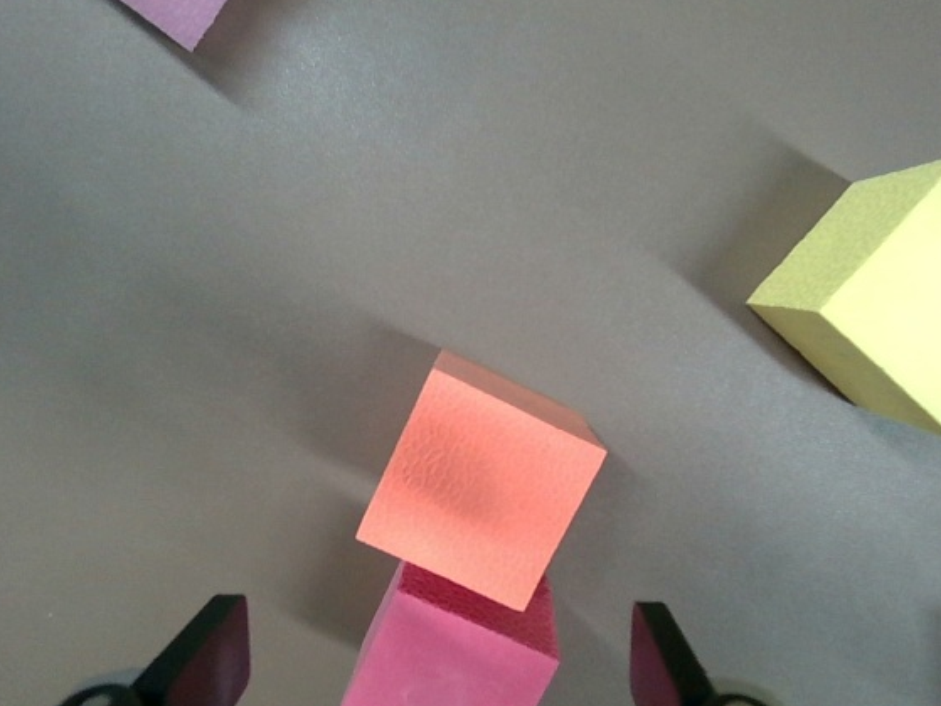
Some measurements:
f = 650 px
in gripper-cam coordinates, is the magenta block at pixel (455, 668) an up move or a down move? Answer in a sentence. Shift down, then it points at the magenta block at pixel (455, 668).
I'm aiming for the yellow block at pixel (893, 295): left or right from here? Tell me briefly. The answer is right.
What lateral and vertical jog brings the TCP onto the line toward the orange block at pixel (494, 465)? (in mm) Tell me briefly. Adjust 14 millimeters to the right and 35 millimeters up.
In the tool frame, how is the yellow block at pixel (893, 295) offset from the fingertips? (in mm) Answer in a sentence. Go 133 millimeters to the right, 87 millimeters up and 37 millimeters forward.
